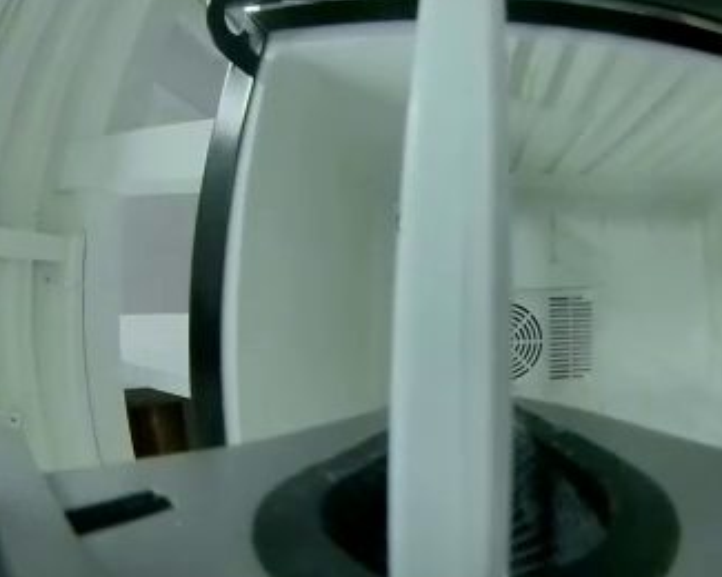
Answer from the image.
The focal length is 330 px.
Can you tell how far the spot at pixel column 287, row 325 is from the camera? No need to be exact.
It's about 21 cm away.
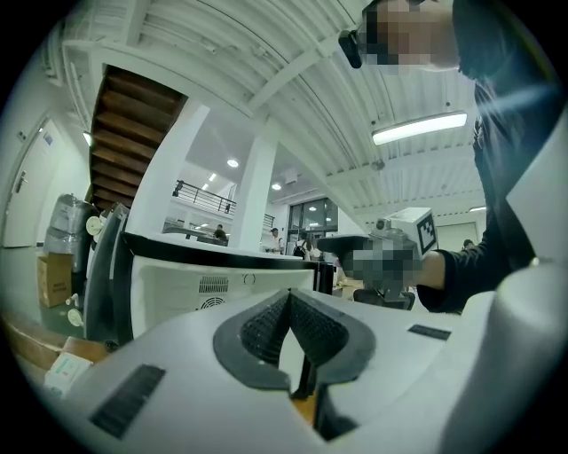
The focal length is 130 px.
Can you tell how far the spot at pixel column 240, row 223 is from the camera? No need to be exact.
It's about 111 cm away.
